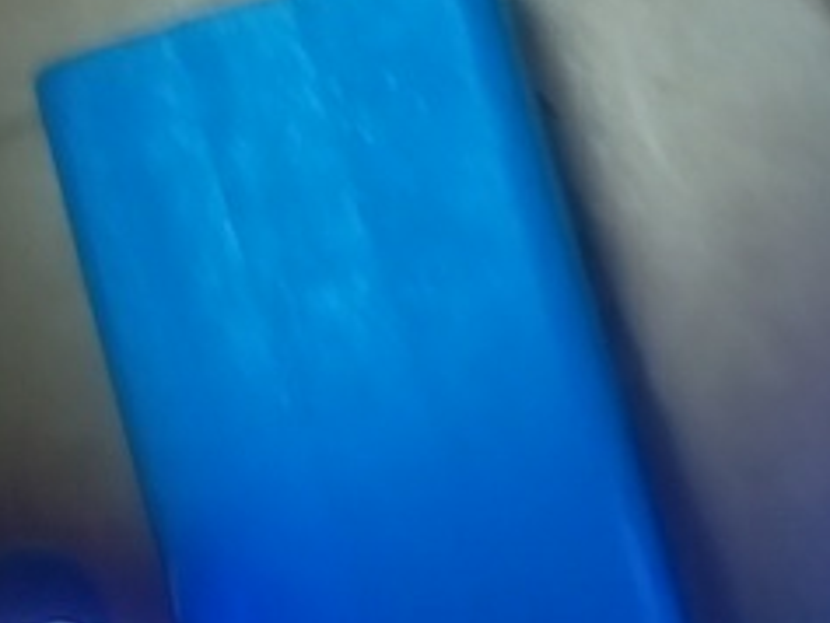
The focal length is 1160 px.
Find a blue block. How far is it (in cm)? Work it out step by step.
Location: (351, 334)
Edge pixels: (167, 558), (624, 427)
Size in the image = sqrt((624 - 167)**2 + (558 - 427)**2) = 475 px
Real size ~ 3.1 cm
Distance = focal length * real size / size in the image = 1160 * 3.1 / 475 = 7.6 cm
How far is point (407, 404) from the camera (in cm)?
7.3
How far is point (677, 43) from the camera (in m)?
0.087
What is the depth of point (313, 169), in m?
0.074
